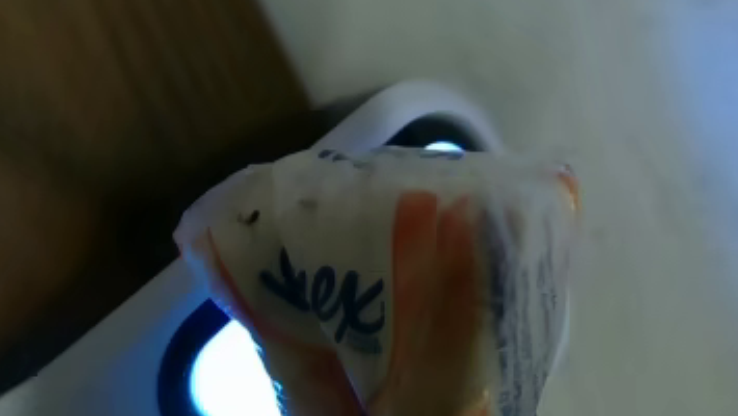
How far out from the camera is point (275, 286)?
87 mm

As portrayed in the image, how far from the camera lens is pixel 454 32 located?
0.197 metres

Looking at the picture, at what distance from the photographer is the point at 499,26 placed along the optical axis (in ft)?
0.618

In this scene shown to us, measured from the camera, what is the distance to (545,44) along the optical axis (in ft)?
0.604

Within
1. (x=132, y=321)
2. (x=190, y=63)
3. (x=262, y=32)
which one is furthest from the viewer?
(x=262, y=32)

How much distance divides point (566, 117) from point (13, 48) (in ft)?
0.468

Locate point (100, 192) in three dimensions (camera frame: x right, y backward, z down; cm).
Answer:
(-6.6, -17.5, -0.4)

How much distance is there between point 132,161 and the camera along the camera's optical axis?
182 millimetres

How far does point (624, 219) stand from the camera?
198mm

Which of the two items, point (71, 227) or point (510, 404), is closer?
point (510, 404)

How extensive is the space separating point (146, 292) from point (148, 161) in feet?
0.270

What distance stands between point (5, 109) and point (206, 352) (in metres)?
0.087

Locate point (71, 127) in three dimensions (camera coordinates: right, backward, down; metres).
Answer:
(-0.072, -0.172, -0.020)

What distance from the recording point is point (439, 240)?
7.4 centimetres

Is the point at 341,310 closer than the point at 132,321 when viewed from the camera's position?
Yes

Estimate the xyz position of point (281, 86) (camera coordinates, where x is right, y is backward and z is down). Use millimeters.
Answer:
(-28, -222, -39)

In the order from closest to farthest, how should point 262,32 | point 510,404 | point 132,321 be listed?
1. point 510,404
2. point 132,321
3. point 262,32

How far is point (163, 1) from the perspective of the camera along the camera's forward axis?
0.641ft

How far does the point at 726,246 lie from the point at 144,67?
171mm

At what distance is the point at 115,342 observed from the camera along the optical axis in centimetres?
10.9

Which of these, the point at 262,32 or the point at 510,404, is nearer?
the point at 510,404

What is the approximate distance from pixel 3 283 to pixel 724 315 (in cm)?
19.5
